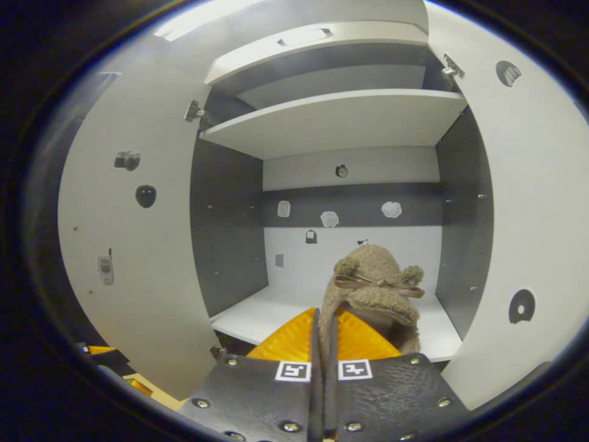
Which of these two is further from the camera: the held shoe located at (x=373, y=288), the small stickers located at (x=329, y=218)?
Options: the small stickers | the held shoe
the small stickers
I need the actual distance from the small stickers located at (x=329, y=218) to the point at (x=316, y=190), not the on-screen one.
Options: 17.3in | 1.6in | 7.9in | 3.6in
3.6in
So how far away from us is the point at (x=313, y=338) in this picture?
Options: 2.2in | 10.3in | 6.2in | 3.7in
3.7in
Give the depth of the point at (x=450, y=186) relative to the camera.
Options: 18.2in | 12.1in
12.1in
